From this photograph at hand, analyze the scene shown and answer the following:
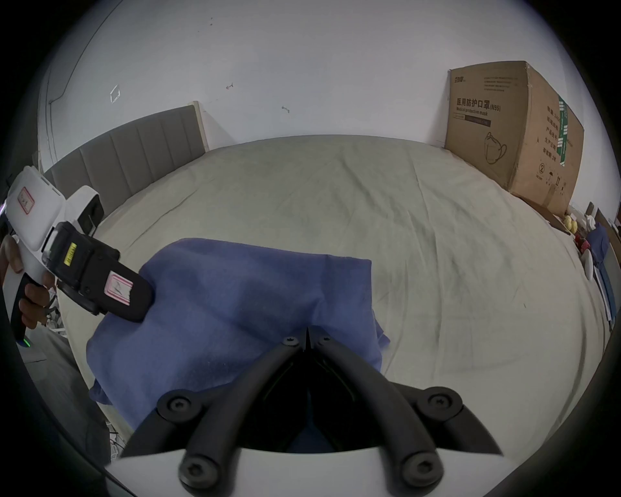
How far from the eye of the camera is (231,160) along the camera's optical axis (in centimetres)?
60.2

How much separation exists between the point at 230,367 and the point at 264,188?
1.019 ft

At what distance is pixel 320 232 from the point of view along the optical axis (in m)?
0.224

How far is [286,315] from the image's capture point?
4.88 inches

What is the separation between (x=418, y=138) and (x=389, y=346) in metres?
1.113

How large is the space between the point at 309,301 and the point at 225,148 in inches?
43.52

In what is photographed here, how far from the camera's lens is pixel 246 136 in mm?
955

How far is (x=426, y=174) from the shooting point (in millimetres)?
372

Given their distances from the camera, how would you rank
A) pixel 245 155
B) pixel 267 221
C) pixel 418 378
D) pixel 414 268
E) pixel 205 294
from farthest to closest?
1. pixel 245 155
2. pixel 267 221
3. pixel 414 268
4. pixel 205 294
5. pixel 418 378

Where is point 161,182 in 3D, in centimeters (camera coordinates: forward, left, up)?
(58.3, 63.4, 28.4)

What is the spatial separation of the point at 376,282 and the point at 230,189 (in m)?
0.347

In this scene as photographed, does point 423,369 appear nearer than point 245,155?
Yes

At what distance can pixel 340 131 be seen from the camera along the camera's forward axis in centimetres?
87.3

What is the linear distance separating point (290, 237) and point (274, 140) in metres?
0.868

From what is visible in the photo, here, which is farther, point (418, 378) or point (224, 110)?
point (224, 110)

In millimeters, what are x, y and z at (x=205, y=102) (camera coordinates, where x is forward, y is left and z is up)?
(794, 666, 933)

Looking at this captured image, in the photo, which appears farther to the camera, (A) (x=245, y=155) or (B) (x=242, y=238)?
(A) (x=245, y=155)

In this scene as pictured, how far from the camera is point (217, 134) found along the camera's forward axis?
37.37 inches

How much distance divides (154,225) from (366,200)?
16.27 inches

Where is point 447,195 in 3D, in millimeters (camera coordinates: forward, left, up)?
(290, -271, 106)

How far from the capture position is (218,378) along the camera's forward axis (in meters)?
0.096

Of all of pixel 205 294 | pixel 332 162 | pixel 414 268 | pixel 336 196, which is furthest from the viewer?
pixel 332 162

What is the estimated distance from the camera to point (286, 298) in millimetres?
131
